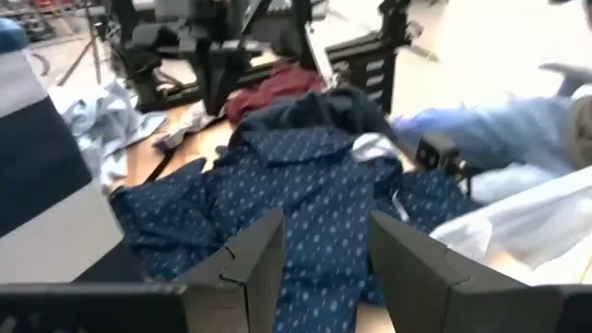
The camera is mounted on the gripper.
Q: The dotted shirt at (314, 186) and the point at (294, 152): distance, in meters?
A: 0.048 meters
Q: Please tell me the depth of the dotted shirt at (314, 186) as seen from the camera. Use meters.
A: 0.289 meters
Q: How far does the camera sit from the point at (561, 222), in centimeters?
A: 18.0 centimeters
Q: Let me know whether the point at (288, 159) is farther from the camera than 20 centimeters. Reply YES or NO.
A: YES
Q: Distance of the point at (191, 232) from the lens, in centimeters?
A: 33.2 centimeters
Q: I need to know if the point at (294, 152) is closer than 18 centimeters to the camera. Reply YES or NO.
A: NO
